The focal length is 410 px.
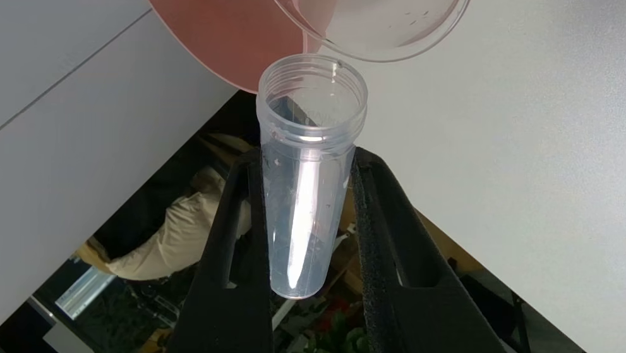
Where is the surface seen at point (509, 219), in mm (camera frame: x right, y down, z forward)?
(156, 34, 341)

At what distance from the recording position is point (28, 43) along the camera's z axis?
12.48 inches

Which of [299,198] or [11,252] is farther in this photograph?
[11,252]

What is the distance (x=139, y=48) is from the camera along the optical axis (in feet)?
1.501

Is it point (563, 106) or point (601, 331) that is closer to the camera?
point (563, 106)

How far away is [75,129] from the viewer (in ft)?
1.485

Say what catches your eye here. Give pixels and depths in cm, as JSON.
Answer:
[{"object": "emptied test tube", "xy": [307, 185], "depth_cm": 12.3}]

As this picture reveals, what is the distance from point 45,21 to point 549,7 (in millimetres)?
356

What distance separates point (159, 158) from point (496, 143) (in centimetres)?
59.3

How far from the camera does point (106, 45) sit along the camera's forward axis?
40.4 cm

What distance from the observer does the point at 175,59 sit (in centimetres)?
54.4

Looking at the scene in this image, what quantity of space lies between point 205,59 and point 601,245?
0.308 meters

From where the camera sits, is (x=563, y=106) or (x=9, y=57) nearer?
(x=563, y=106)

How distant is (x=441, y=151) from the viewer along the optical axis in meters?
0.333

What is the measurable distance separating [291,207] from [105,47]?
0.372 metres

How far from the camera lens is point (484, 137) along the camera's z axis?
292 millimetres

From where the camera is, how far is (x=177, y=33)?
288 mm

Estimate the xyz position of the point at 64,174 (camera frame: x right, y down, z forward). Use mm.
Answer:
(-319, -3, 494)
